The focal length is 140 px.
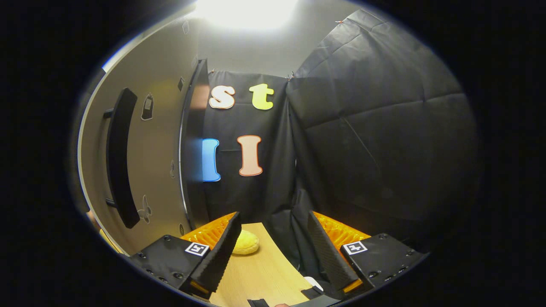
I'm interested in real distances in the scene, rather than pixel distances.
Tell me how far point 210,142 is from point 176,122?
52.7 centimetres

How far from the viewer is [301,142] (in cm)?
86.5

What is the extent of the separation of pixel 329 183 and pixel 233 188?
2.065ft

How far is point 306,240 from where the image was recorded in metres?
0.772

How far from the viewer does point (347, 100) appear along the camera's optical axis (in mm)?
423

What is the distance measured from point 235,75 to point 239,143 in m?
0.679

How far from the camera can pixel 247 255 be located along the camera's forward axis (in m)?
0.443

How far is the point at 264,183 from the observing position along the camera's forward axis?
0.986 metres

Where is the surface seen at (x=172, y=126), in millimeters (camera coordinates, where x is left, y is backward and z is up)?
(261, -273, 87)

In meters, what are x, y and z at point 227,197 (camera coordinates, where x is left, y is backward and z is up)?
(0.331, -0.883, -0.329)

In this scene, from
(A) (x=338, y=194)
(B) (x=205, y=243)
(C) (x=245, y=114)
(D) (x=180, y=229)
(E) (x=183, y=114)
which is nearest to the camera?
(B) (x=205, y=243)

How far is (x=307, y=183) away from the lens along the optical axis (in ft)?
2.765

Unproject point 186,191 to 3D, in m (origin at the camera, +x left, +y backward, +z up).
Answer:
(0.254, -0.326, -0.114)

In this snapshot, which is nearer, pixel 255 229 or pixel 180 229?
pixel 180 229

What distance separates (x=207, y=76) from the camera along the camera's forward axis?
18.88 inches

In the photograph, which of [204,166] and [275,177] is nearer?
[204,166]

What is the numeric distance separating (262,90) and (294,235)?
1.329 m

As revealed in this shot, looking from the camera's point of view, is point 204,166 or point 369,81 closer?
point 369,81

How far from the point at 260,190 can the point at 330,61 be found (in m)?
1.022

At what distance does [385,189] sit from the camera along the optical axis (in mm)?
308

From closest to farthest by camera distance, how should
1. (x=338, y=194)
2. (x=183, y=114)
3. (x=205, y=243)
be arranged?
(x=205, y=243)
(x=183, y=114)
(x=338, y=194)

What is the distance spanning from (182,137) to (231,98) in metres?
0.722

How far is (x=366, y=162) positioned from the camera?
0.388 metres
